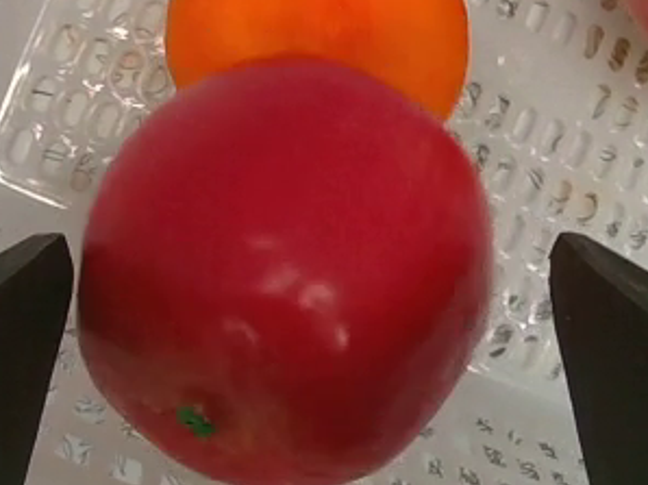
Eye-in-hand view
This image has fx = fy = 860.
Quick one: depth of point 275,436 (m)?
0.132
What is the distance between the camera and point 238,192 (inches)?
5.0
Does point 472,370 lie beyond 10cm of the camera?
yes
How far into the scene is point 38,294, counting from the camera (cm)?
13.4
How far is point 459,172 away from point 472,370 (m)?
0.136
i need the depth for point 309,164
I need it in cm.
13.0
